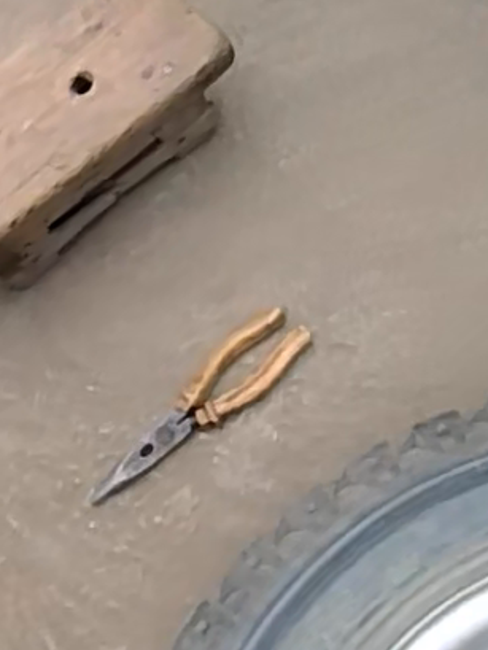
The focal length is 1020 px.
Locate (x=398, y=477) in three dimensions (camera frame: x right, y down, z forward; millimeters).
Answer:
(94, 91, 623)

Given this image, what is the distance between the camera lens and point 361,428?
0.748 metres

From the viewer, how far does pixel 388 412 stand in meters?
0.747

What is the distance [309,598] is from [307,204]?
1.019 ft

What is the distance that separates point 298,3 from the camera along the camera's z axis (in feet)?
2.678

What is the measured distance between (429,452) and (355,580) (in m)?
0.094

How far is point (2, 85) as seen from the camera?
2.327 ft

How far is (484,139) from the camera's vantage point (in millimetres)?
774

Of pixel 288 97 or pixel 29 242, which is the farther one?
pixel 288 97

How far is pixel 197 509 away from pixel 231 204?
22.9 cm

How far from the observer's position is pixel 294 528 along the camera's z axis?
636 mm

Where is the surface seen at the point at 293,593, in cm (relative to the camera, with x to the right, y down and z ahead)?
(2.9, 15.1, 59.7)

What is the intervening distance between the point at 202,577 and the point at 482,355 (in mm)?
256

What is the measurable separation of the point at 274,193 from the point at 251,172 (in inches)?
0.95

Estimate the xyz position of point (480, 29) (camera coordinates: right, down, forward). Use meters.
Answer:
(0.191, -0.239, 0.795)

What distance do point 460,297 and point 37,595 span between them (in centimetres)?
36.9

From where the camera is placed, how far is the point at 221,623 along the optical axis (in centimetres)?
61.4

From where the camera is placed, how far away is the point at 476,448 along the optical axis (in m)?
0.620

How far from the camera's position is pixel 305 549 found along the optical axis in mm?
617
